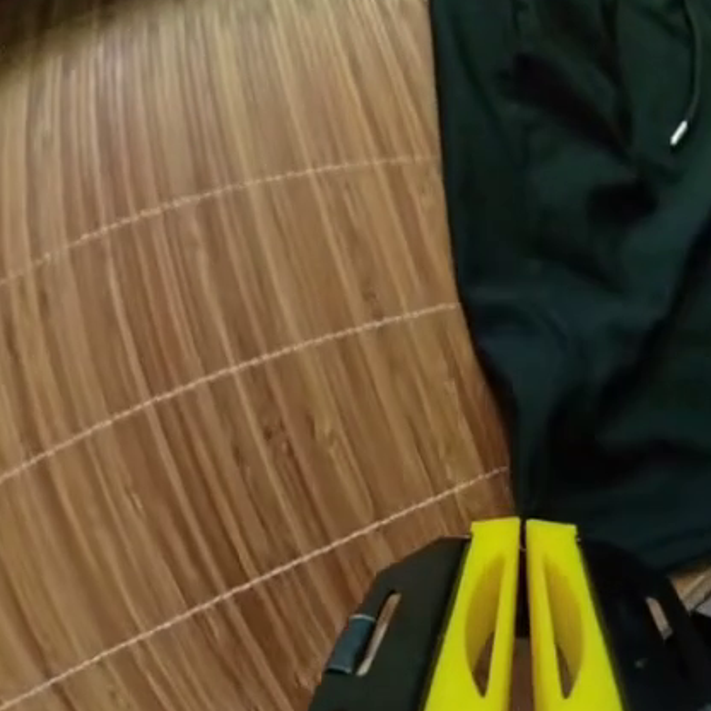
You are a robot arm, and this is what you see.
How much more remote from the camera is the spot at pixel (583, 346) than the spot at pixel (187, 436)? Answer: ~0.04 metres
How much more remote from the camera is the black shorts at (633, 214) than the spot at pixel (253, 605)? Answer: ~0.08 metres
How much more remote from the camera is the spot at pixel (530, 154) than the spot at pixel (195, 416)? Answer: ~0.06 metres
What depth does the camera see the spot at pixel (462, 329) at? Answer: ~0.23 metres
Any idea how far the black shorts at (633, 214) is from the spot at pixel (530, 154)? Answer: ~0.07 metres
